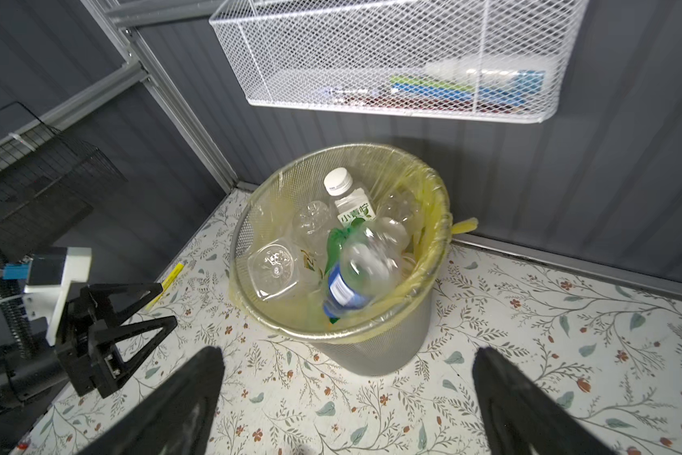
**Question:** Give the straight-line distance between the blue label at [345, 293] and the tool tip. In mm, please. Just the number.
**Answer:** 192

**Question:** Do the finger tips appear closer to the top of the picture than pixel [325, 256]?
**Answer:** no

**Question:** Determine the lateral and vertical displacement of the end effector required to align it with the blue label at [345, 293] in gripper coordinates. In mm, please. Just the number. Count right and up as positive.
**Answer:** (-8, -113)

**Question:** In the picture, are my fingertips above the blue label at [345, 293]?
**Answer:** no

